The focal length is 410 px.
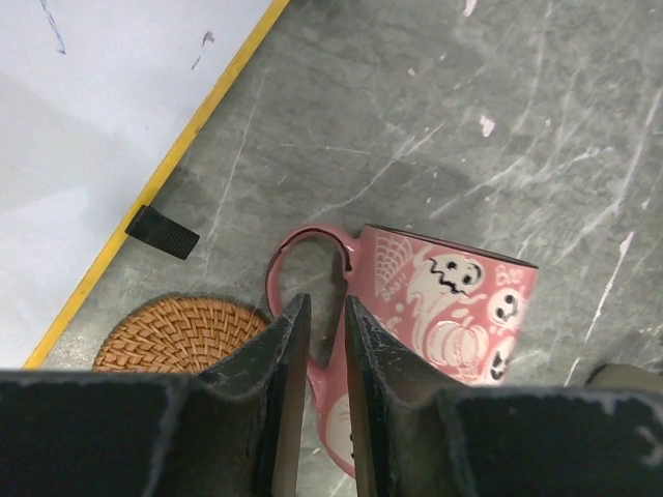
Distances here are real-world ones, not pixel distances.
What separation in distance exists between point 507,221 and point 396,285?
142mm

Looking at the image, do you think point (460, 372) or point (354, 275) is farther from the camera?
point (354, 275)

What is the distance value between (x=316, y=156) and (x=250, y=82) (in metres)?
0.049

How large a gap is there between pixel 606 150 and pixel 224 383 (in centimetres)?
33.7

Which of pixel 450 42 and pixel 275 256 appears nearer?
pixel 275 256

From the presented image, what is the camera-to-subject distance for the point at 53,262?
0.490 ft

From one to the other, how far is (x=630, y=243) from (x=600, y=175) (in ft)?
0.241

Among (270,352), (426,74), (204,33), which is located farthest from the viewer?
(426,74)

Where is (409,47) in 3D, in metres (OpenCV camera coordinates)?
(0.044, -0.114, 0.226)

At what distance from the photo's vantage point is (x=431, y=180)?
24.8 cm

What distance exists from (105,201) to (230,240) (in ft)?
0.218

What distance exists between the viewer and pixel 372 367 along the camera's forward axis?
3.35 inches

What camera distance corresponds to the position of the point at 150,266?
197 mm

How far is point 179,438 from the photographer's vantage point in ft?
0.104

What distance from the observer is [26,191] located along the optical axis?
0.434ft

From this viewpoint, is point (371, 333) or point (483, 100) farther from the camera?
point (483, 100)

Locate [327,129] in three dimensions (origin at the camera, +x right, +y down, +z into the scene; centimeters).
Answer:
(-0.1, -6.5, 21.7)

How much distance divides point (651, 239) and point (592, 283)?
7.4 centimetres

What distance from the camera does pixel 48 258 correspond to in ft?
0.483

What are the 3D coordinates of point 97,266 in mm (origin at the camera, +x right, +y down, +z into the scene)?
(-94, 6, 163)

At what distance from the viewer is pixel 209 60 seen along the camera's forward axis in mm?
160

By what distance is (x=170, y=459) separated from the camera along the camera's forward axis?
0.100 ft

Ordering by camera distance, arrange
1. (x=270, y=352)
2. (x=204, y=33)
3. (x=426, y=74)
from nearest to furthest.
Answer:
(x=270, y=352)
(x=204, y=33)
(x=426, y=74)
